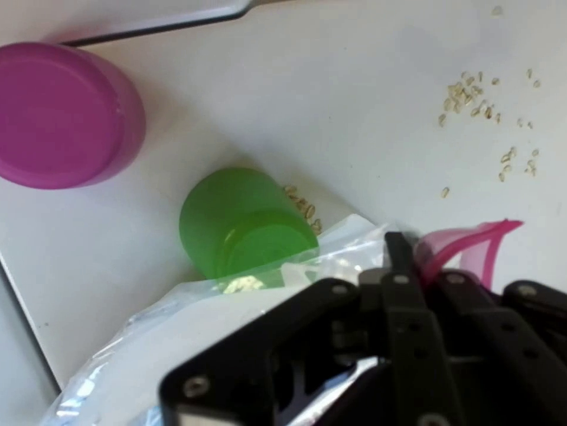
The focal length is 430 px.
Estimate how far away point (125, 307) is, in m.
0.28
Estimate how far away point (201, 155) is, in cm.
27.7
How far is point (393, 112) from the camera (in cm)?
32.3
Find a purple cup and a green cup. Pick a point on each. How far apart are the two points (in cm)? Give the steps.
Purple cup: at (48, 115), depth ≈ 17.0 cm
Green cup: at (230, 216), depth ≈ 21.2 cm
Difference in the image plane ≈ 7.4 cm
Depth difference = 21.2 - 17.0 = 4.2 cm
Distance = √(difference in the image plane² + depth difference²) = √(7.4² + 4.2²) = 8.5 cm
